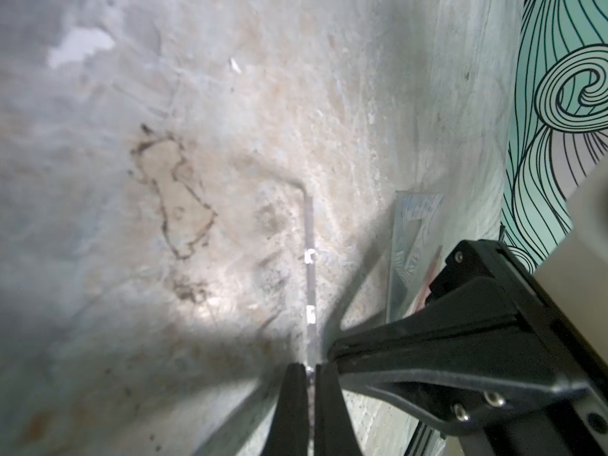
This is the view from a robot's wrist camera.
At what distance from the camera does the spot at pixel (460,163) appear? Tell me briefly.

Somewhere near 9.0 inches.

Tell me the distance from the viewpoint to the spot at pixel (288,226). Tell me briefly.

3.5 inches or so.

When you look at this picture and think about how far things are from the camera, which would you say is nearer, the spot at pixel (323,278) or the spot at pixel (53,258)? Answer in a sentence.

Pretty sure it's the spot at pixel (53,258).

